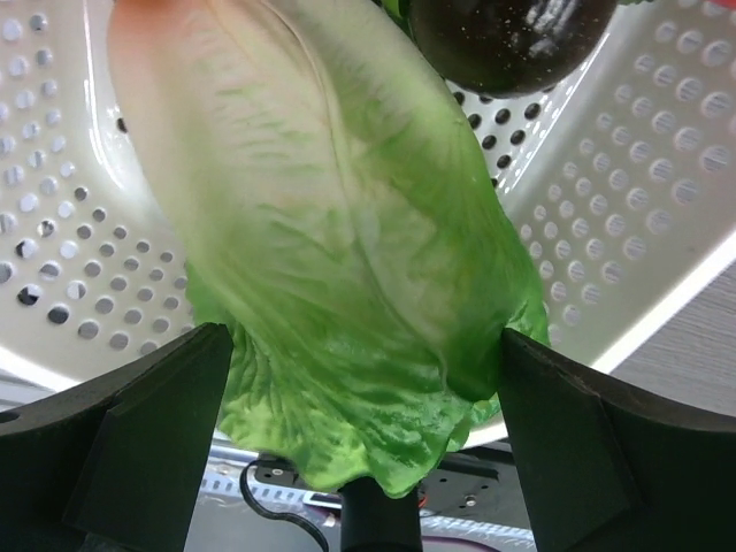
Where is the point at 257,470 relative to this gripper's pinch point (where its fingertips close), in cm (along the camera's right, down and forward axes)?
(-8.9, 13.9, 21.9)

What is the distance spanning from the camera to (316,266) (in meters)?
0.122

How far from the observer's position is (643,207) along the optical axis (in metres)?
0.152

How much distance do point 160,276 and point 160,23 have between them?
12.0 centimetres

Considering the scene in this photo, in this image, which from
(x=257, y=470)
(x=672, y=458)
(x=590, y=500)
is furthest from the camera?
(x=257, y=470)

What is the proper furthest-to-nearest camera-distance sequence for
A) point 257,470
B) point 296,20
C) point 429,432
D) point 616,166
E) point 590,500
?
point 257,470 → point 616,166 → point 429,432 → point 296,20 → point 590,500

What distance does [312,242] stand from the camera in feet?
0.393

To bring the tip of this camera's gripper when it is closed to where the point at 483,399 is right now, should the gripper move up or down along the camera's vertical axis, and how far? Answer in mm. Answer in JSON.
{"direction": "down", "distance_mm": 18}

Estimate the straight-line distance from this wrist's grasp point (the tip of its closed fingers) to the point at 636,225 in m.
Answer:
0.102

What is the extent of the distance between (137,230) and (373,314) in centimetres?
14.1

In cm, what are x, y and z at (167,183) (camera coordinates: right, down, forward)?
(-5.7, -2.7, 12.8)

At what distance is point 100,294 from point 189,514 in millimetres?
107

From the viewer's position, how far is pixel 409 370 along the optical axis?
0.413ft

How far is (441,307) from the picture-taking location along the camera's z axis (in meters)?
0.123

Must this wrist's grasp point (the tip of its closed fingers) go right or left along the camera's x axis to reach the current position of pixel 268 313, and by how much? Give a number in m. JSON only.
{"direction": "left", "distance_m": 0.025}

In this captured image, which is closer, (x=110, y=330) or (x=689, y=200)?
(x=689, y=200)

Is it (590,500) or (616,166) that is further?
(616,166)

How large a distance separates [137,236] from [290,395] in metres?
0.122

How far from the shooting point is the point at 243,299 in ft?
0.424

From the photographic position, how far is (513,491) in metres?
0.407

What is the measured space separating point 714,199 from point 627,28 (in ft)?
0.247

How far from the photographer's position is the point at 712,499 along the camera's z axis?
57 millimetres

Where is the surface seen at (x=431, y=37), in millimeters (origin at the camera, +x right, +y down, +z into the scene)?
(17, -64, 119)

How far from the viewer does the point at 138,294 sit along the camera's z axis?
193 mm

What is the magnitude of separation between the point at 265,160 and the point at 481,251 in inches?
2.47

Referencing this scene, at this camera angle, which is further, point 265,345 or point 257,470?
point 257,470

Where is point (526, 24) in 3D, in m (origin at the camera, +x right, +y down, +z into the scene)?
(0.037, -0.060, 0.106)
